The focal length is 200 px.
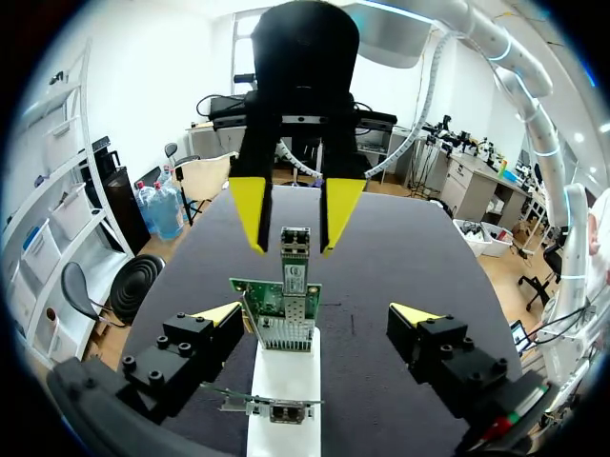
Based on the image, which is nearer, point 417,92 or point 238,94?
point 417,92

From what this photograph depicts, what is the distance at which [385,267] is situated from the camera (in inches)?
13.79

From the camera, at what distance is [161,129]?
1568mm

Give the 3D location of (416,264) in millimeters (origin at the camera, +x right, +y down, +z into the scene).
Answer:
(202, 62, 359)

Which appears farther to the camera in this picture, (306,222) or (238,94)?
(238,94)

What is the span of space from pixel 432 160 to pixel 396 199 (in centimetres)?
190.9

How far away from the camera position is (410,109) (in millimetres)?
2186

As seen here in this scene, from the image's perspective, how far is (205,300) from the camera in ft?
0.877

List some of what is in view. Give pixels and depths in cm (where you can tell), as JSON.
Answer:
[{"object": "optical module", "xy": [294, 259]}, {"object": "green card", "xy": [286, 307], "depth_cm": 14.4}]

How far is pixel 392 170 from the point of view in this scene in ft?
8.936

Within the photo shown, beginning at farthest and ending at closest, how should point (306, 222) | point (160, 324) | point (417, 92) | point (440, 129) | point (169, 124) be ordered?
1. point (417, 92)
2. point (169, 124)
3. point (440, 129)
4. point (306, 222)
5. point (160, 324)

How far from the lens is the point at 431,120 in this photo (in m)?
2.103

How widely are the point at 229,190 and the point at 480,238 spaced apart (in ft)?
6.627

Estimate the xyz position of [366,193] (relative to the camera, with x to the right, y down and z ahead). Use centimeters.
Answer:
(15.5, -11.6, 57.5)

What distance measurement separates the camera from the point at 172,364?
44 mm

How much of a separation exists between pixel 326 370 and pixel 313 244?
235 millimetres

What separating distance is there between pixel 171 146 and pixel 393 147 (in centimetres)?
272.9

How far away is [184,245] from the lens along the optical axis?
0.355 metres
